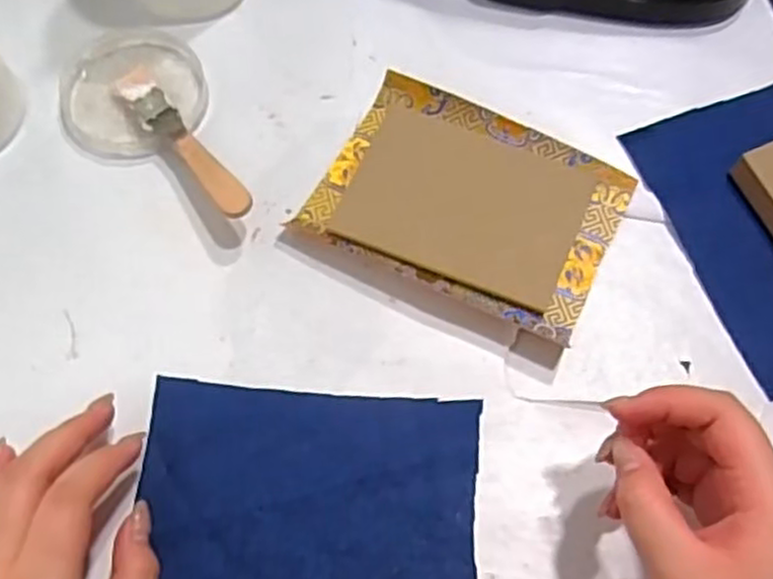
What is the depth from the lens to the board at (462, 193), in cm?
43.8
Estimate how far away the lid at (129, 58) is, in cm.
46.0
